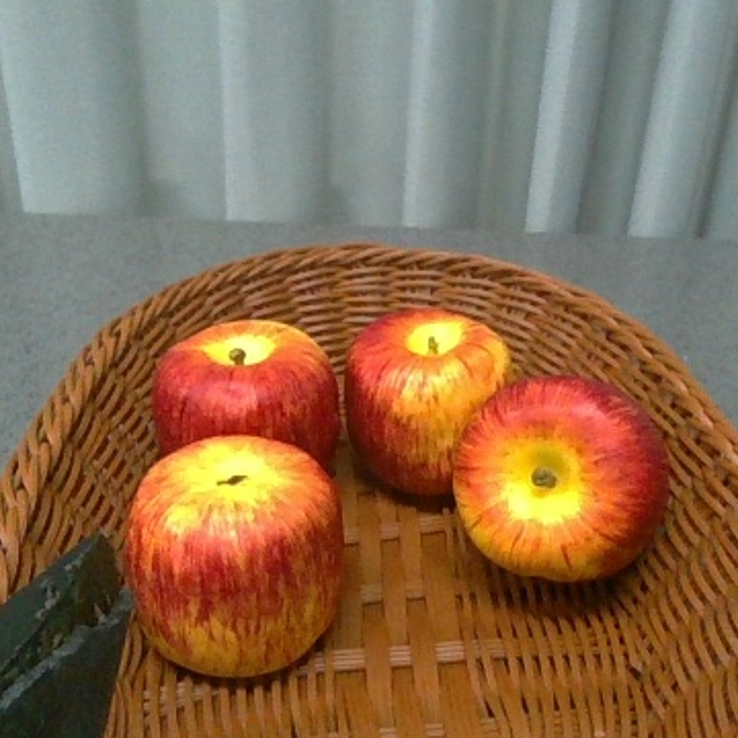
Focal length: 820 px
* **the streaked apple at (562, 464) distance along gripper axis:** 13 cm
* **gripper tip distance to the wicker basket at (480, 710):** 17 cm
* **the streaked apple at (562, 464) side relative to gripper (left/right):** right
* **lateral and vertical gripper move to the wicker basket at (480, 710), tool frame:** 2 cm right, 15 cm down
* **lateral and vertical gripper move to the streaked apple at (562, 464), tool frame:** 5 cm right, 8 cm down
